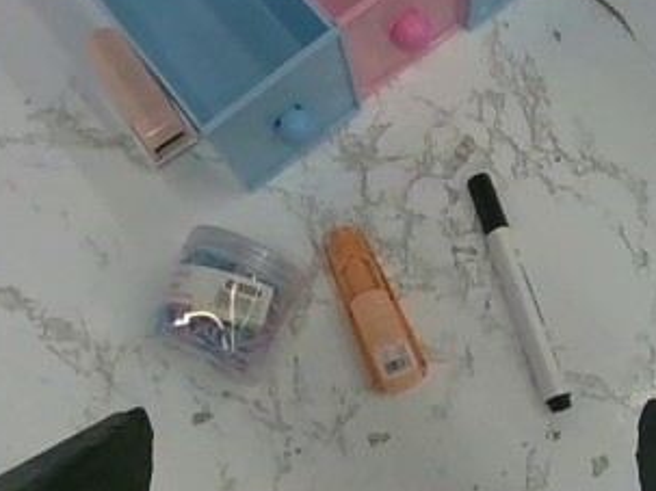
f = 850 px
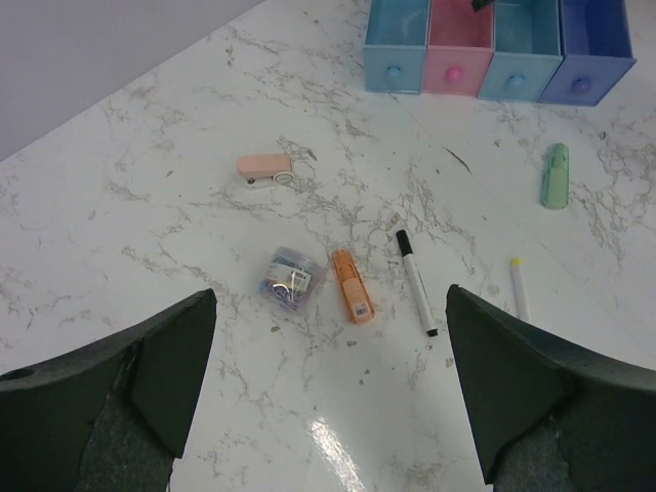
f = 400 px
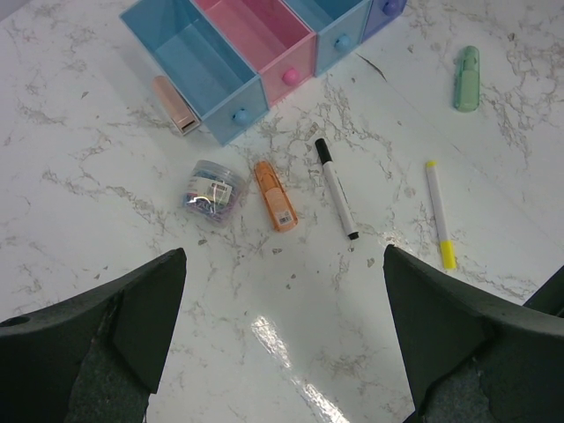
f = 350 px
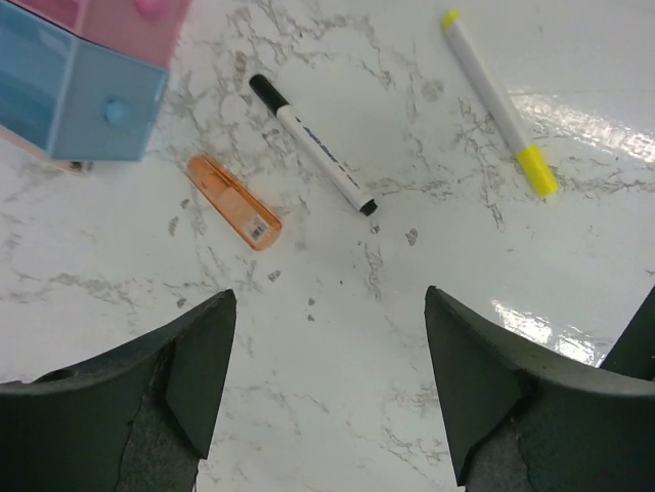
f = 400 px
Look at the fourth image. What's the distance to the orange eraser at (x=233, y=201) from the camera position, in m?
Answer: approximately 0.282 metres
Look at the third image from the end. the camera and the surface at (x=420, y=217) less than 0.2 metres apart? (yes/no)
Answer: no
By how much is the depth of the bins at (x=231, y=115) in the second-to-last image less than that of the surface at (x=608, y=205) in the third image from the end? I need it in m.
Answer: 0.089 metres
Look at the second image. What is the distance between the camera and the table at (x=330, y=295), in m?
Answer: approximately 0.452 metres
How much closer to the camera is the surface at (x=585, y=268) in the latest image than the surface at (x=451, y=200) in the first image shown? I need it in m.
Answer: 0.187 metres
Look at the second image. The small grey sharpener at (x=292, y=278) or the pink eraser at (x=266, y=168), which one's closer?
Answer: the small grey sharpener
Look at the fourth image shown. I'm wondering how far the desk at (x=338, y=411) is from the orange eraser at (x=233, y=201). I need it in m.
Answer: approximately 0.171 metres
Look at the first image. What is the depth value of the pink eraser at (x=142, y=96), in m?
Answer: approximately 0.428 metres
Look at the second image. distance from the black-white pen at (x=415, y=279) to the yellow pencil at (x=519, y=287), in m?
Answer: approximately 0.112 metres
